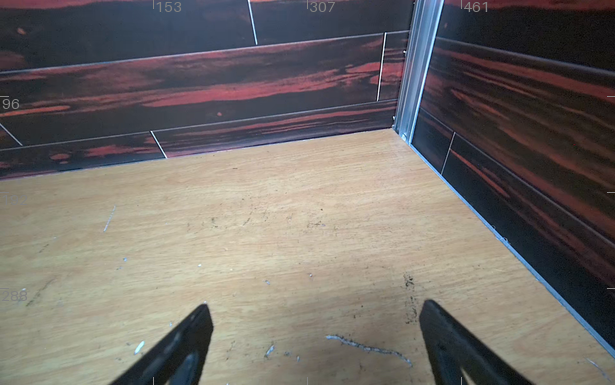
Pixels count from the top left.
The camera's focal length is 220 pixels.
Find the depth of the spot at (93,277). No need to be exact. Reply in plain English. Roughly 232 mm.
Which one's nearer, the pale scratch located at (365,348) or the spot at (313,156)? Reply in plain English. the pale scratch located at (365,348)
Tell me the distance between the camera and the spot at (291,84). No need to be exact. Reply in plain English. It's roughly 402 mm from the lens.
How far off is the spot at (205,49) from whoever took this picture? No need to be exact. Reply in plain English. Roughly 349 mm.
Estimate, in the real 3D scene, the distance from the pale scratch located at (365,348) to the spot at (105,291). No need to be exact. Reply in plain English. It's about 257 mm.
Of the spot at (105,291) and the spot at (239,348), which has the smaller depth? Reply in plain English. The spot at (239,348) sits closer.
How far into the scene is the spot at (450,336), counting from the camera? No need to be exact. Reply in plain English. It's about 76 mm away.
